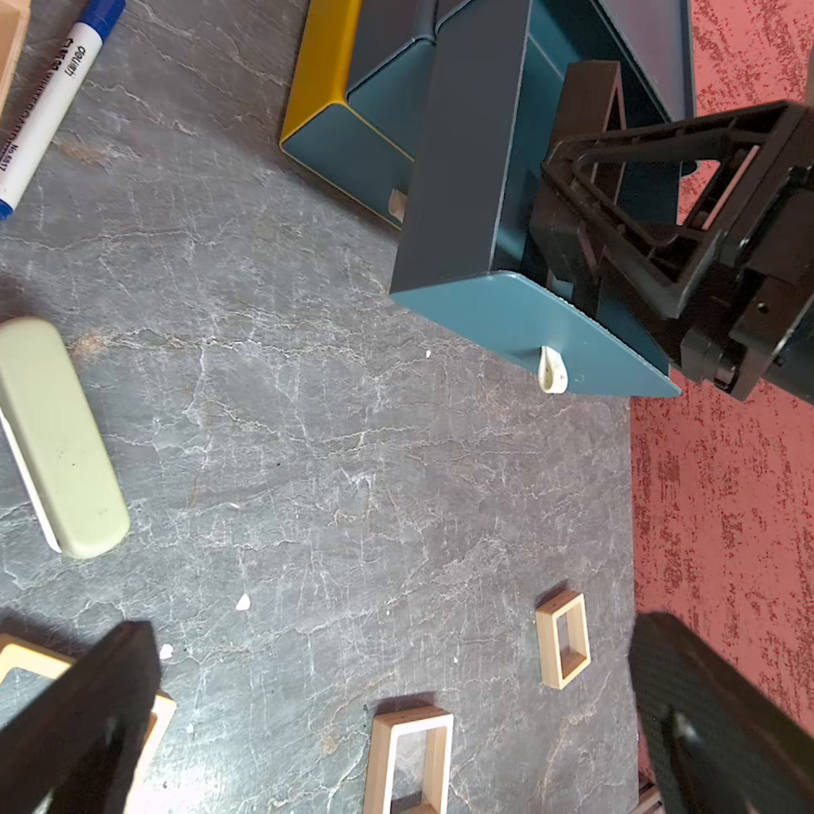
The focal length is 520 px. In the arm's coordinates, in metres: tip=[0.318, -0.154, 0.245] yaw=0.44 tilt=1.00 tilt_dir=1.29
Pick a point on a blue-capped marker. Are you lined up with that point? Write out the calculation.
Blue-capped marker: pixel (12, 169)
Spot straight below the gripper: (78, 541)
Gap right in the image ≈ -0.040 m
Gap up in the image ≈ 0.162 m
Image right, in the arm's axes = (cos(yaw), sin(yaw)) = (cos(0.44), sin(0.44)) = (0.905, 0.426)
Image up, in the arm's axes = (-sin(yaw), cos(yaw)) = (-0.426, 0.905)
Move = gap right × image right + gap up × image up = -0.040 × (0.905, 0.426) + 0.162 × (-0.426, 0.905) = (-0.105, 0.130) m
Target = tip + move = (0.318, -0.154) + (-0.105, 0.130) = (0.213, -0.024) m
Distance to move = √((-0.105)² + 0.130²) = 0.167 m
Lined up (within 0.02 m)? 0.167 ≥ 0.02, so no
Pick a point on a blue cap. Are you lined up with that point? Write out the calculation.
Blue cap: pixel (105, 6)
Spot straight below the gripper: (78, 541)
Gap right in the image ≈ -0.010 m (measured parallel to the ground, though from here the point appears right of the landing spot)
Gap up in the image ≈ 0.267 m
Image right, in the arm's axes = (cos(yaw), sin(yaw)) = (cos(0.44), sin(0.44)) = (0.905, 0.426)
Image up, in the arm's axes = (-sin(yaw), cos(yaw)) = (-0.426, 0.905)
Move = gap right × image right + gap up × image up = -0.010 × (0.905, 0.426) + 0.267 × (-0.426, 0.905) = (-0.123, 0.237) m
Target = tip + move = (0.318, -0.154) + (-0.123, 0.237) = (0.195, 0.083) m
Distance to move = √((-0.123)² + 0.237²) = 0.267 m
Lined up (within 0.02 m)? 0.267 ≥ 0.02, so no
